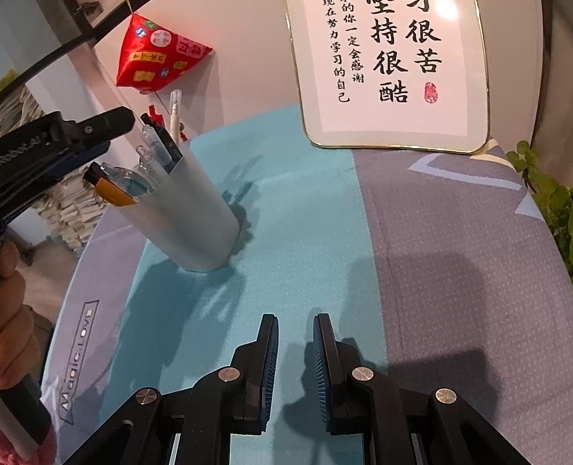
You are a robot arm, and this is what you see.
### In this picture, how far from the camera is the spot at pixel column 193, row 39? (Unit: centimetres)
Roughly 46.1 cm.

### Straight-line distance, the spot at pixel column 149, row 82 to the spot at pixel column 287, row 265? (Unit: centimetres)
Roughly 48.4 cm.

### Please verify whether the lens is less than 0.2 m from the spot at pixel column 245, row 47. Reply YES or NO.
NO.

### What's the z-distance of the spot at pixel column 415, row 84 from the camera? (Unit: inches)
Roughly 8.0 in.

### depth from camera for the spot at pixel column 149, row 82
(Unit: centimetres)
Roughly 43.6 cm.

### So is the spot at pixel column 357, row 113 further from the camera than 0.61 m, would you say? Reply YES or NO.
NO.

